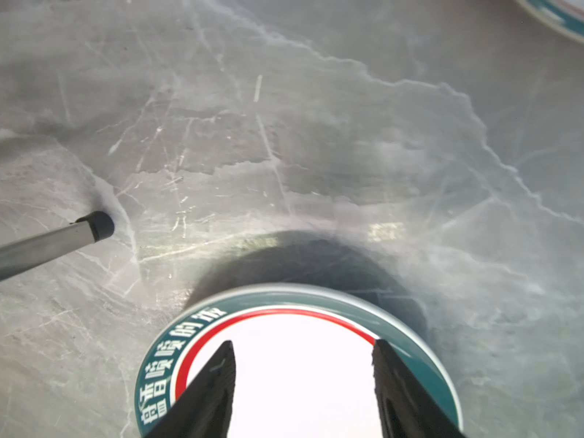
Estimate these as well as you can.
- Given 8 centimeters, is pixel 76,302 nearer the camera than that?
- No
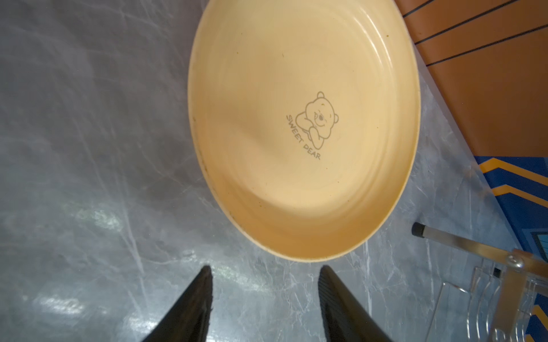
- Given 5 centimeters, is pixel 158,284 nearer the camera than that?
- No
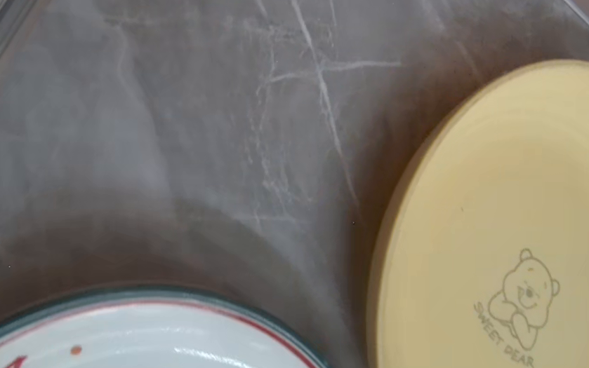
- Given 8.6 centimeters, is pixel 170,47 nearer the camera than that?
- No
